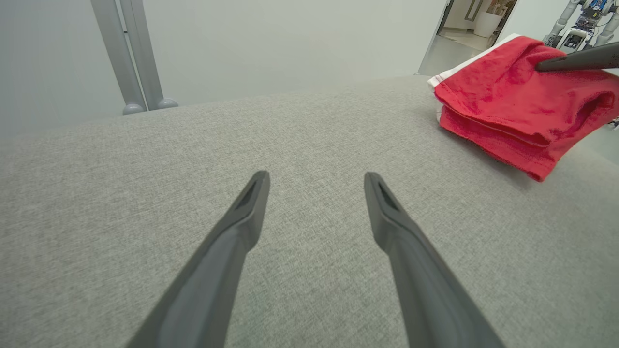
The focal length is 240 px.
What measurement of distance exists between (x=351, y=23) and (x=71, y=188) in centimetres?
73.1

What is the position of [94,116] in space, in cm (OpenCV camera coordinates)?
(-43.6, -9.7, 46.4)

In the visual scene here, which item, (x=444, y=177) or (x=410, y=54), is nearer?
(x=444, y=177)

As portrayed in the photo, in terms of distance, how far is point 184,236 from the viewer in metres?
0.139

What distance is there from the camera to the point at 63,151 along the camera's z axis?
18.4 centimetres

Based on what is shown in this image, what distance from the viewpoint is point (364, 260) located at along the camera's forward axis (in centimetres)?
14.5

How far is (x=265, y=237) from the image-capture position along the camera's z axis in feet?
0.479

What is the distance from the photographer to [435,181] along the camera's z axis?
8.44 inches

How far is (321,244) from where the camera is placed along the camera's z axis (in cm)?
14.8

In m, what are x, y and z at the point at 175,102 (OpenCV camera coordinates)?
(-0.308, -0.144, 0.540)

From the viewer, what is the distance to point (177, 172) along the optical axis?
7.04 inches

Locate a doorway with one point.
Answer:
[464, 19]

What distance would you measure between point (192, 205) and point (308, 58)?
61.3 cm

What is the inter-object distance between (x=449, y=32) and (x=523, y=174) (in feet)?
13.779

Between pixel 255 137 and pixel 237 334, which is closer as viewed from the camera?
pixel 237 334

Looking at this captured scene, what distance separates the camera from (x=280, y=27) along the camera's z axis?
57.2cm

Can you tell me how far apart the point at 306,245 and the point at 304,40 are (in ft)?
2.016

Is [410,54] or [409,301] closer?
[409,301]
